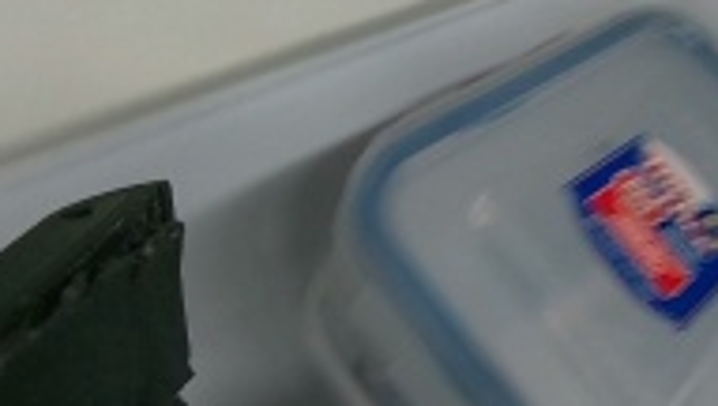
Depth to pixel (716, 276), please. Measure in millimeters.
161 millimeters
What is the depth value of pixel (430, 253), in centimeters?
14.2 centimeters
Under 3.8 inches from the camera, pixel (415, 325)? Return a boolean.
False
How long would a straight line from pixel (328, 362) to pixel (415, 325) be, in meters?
0.050 meters
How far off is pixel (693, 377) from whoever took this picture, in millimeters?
147 millimeters
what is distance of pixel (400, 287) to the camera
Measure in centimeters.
13.8 centimeters
